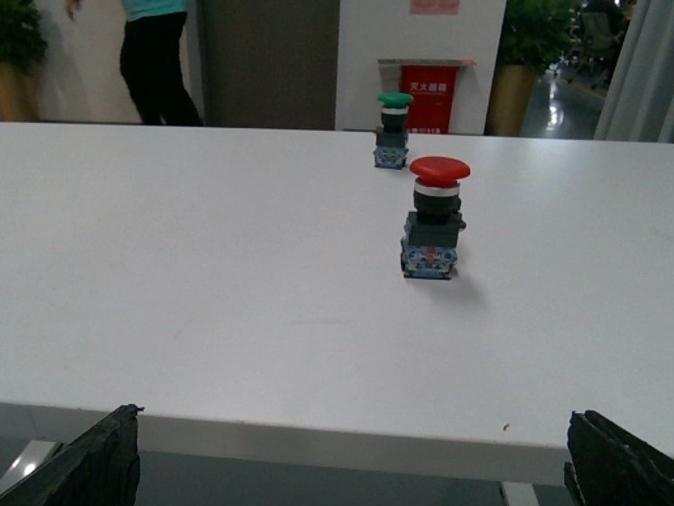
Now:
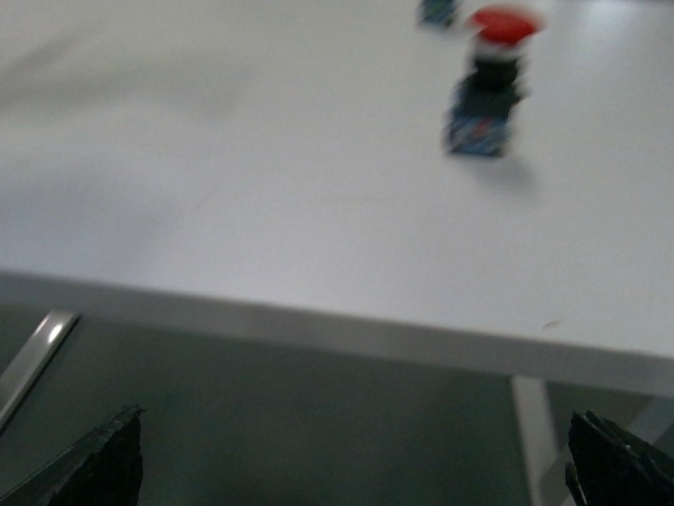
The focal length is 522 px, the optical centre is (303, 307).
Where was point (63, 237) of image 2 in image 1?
[45, 369]
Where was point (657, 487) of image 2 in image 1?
on the gripper
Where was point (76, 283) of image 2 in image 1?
[55, 413]
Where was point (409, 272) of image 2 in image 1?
[371, 388]
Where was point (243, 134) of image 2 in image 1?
[216, 268]
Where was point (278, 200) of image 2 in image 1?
[249, 327]
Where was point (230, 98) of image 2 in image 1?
[205, 237]
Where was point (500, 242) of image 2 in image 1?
[454, 355]
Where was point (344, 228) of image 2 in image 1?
[310, 349]
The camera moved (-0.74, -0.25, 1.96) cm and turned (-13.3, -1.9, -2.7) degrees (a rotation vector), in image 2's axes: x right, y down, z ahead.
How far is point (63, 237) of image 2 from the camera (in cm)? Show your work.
Match in image 1: (45, 369)
Lens distortion: small
Corrected for the turn = (45, 369) rotated by (13.3, 1.9, 2.7) degrees = (66, 236)
Parallax in x = 66 - 63 = 3 px, too small to triangulate
Depth ~ 27.3 cm
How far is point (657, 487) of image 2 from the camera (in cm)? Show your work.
Match in image 1: it moves with the camera, so can't triangulate
Depth ~ 7.6 cm
